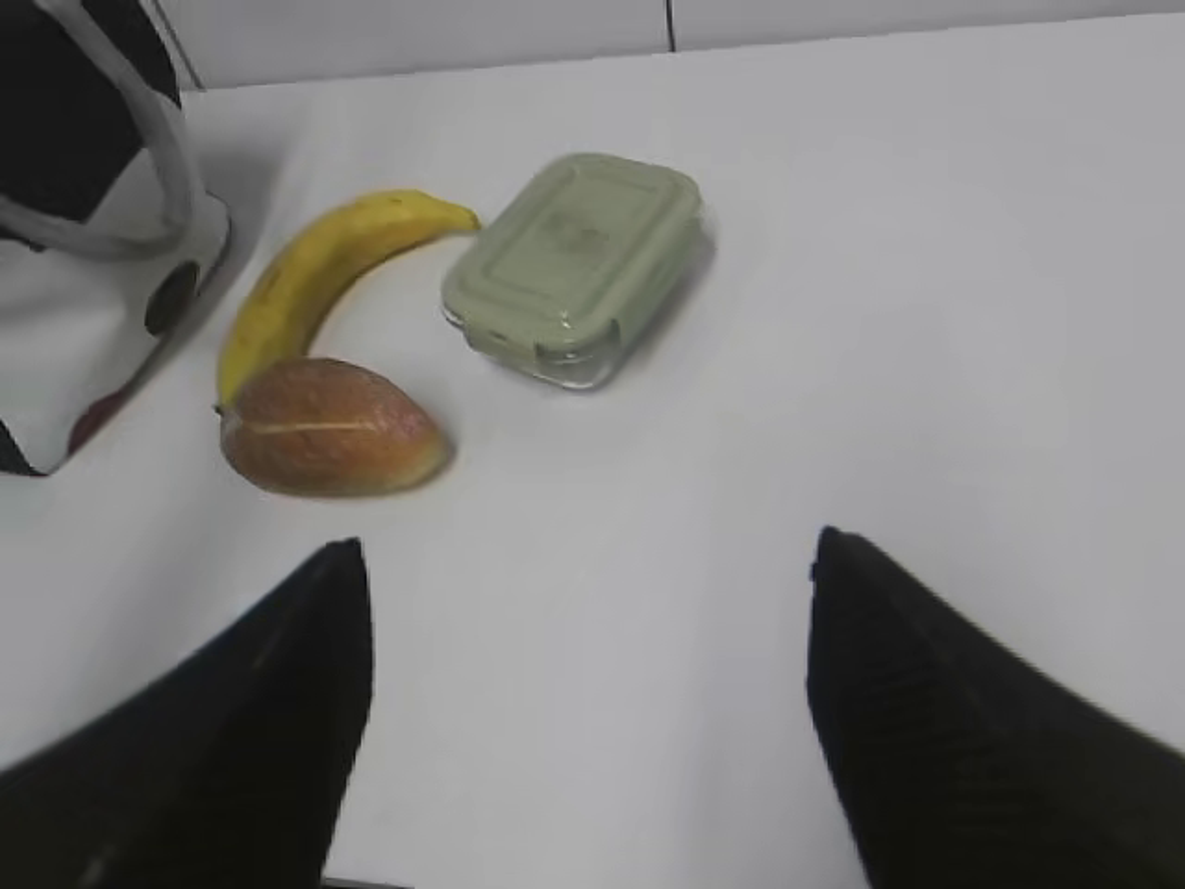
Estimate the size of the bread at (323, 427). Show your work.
True size ≈ 10.6 cm
Edge pixels: (221, 427), (441, 427)
Size in the image = 441 - 221 = 220 px
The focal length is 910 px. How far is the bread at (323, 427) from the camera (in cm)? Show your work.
Distance = focal length × true size / size in the image = 910 × 10.6 / 220 = 43.8 cm
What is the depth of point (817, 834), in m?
0.331
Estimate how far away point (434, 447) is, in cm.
44.7
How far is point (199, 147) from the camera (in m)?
0.704
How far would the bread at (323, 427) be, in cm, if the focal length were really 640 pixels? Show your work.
Distance = focal length × true size / size in the image = 640 × 10.6 / 220 = 30.8 cm
